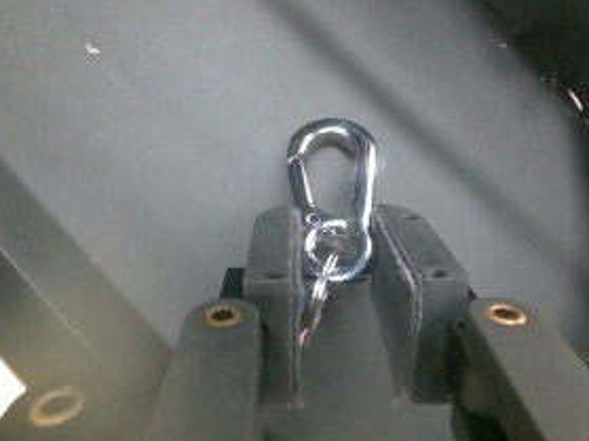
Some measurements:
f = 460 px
The direct distance between the silver snap hook at x=330, y=188 and the black oval tray at x=110, y=102 works out to 6.8 centimetres.
The straight-line distance between the surface at x=7, y=387 and the surface at x=467, y=17 is 16.5 centimetres.
In terms of distance to the camera, between the surface at x=294, y=245 and the silver snap hook at x=330, y=188 the larger belongs to the silver snap hook at x=330, y=188.
Looking through the camera, the black oval tray at x=110, y=102 is about 12.9 centimetres away.
Along the camera's viewing axis, the surface at x=391, y=186 is 12.4 centimetres out.
The distance separating the surface at x=180, y=226 and the surface at x=45, y=133 is roughly 4.6 centimetres.
The distance from the surface at x=581, y=336 to the surface at x=294, y=245 is 9.3 centimetres.
The surface at x=45, y=133 is at a depth of 12.8 centimetres.
